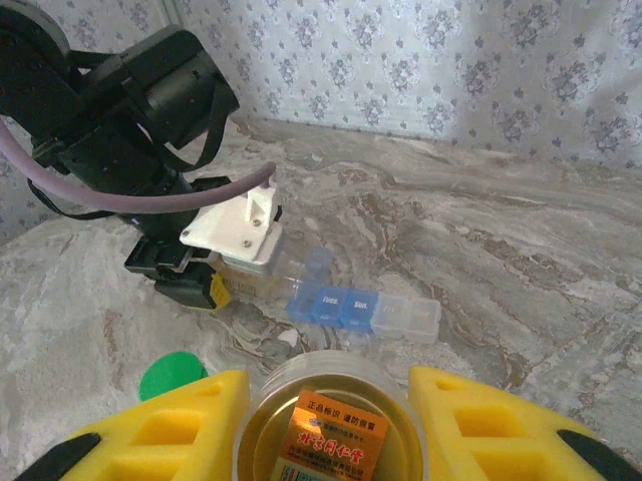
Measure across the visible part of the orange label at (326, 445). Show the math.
Real size: about 1.8 cm
Edge pixels: (287, 433), (375, 462)
Size in the image = sqrt((375 - 287)^2 + (462 - 433)^2) = 93 px
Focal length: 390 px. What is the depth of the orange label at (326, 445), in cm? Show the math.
Depth = focal length * real size / size in the image = 390 * 1.8 / 93 = 7.5 cm
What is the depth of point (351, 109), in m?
0.701
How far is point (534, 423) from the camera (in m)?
0.065
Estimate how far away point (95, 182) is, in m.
0.274
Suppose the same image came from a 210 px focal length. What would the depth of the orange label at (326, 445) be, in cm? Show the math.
Depth = focal length * real size / size in the image = 210 * 1.8 / 93 = 4.1 cm
